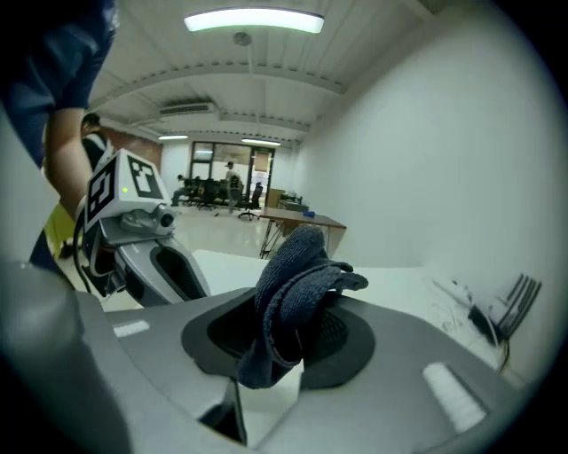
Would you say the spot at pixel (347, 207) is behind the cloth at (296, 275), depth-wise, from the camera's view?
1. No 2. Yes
2. Yes
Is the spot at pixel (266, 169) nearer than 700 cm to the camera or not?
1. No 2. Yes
2. Yes
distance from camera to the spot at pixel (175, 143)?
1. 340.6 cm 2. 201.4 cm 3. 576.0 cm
1. 340.6 cm
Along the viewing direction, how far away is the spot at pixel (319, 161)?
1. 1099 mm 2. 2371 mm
2. 2371 mm
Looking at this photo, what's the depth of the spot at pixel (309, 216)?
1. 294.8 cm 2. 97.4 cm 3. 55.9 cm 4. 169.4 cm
4. 169.4 cm
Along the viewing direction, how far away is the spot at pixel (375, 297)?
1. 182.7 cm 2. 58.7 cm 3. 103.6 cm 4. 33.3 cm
4. 33.3 cm
